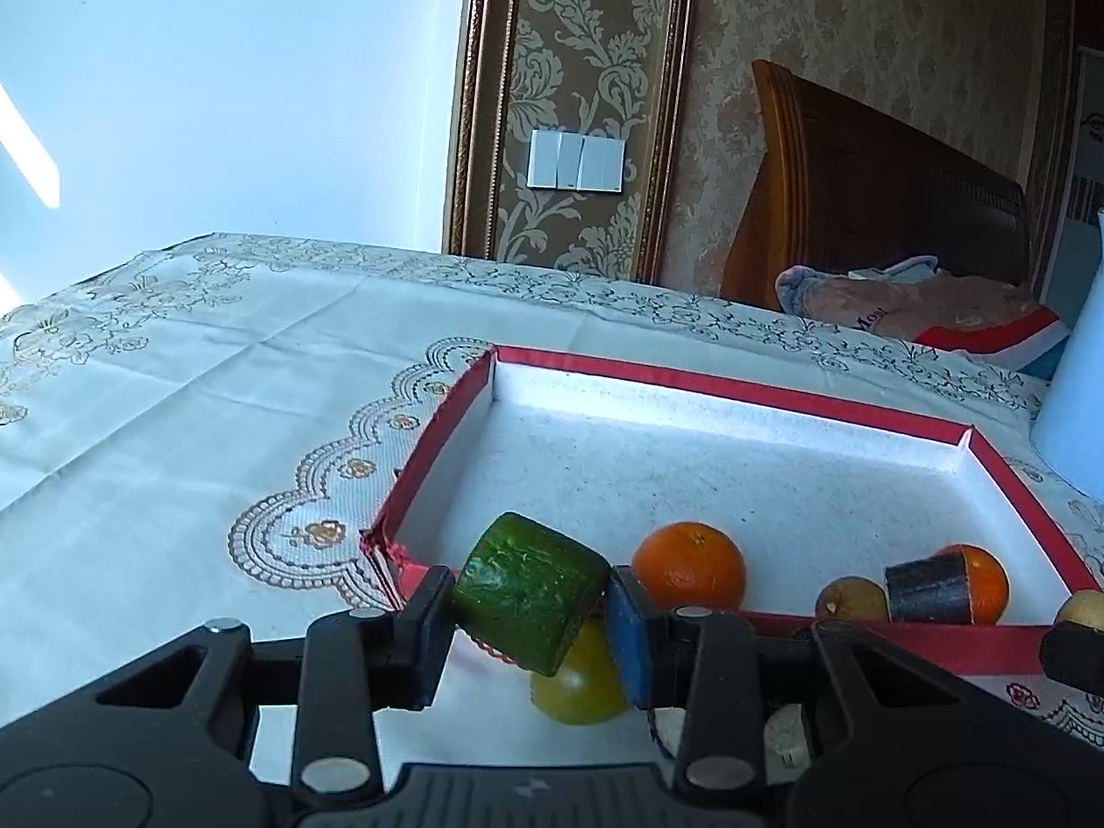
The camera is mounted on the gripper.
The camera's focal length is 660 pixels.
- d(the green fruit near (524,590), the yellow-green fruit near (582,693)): 69 millimeters.
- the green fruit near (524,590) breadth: 28 millimeters.
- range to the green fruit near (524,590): 134 millimeters.
